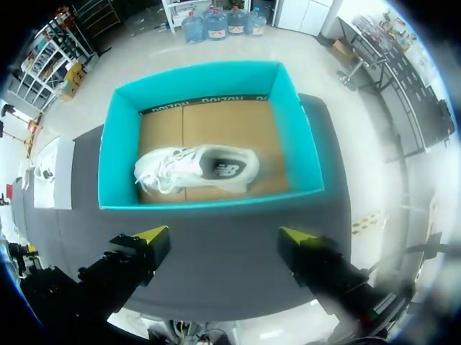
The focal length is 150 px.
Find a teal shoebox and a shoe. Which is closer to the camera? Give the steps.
Teal shoebox: pixel (117, 154), depth ≈ 28.1 cm
Shoe: pixel (198, 172), depth ≈ 24.6 cm
Depths: 24.6 < 28.1
Answer: shoe
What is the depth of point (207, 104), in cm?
40.0
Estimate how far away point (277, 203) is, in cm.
36.0
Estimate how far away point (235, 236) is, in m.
0.350
